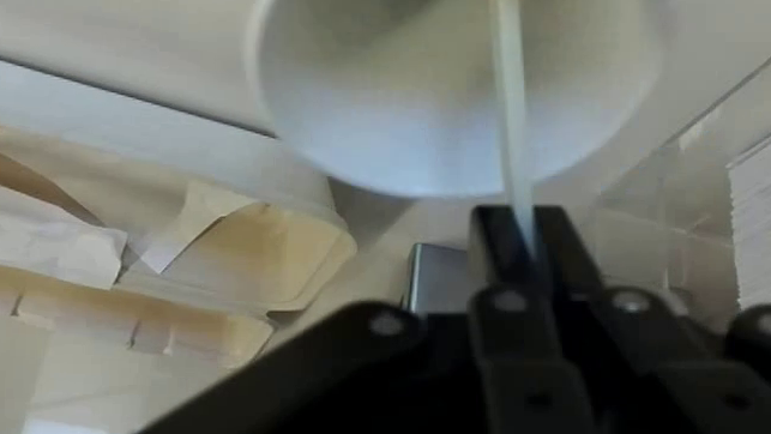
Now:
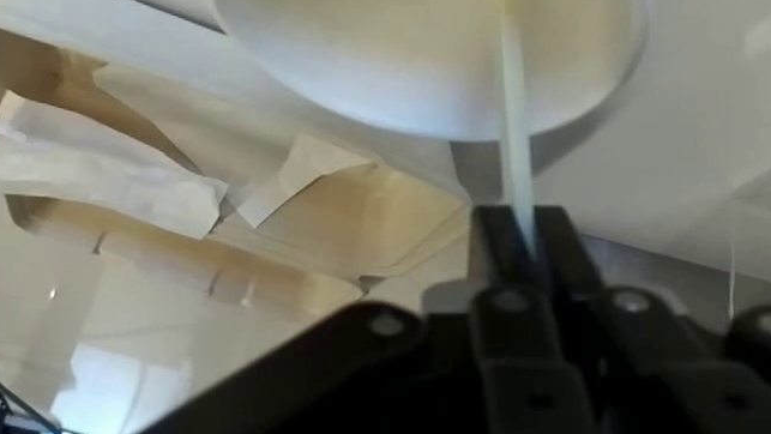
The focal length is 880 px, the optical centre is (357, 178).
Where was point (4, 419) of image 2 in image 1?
out of view
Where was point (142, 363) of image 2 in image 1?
[84, 428]
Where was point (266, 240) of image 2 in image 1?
[174, 285]
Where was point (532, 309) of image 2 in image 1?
on the gripper
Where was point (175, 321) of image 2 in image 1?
[109, 380]
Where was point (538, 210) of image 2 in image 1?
on the gripper
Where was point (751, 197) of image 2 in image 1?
[613, 202]
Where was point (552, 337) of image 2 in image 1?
on the gripper
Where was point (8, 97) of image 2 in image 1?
out of view
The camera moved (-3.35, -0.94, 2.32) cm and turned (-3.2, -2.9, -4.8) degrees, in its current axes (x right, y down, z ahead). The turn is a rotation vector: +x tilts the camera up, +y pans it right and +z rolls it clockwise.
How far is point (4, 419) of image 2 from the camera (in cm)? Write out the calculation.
Same point in image 1: out of view, so can't triangulate
Depth by eye ≈ 162.6 cm
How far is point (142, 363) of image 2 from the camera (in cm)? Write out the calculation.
Same point in image 1: (84, 428)
Lens distortion: small
Corrected for the turn = (84, 428) rotated by (3.2, 2.9, 4.8) degrees = (118, 351)
Disparity in x = 118 - 142 = -24 px
Pixels from centre = 118 - 357 = -239 px
Depth = (focal length * move right - pixels from centre * move ahead) / disparity = (880 * (-3.35) - (-239) * 2.32) / (-24) = (-2948 - (-554.48)) / (-24) = -2393.52 / (-24) = 99.7 cm
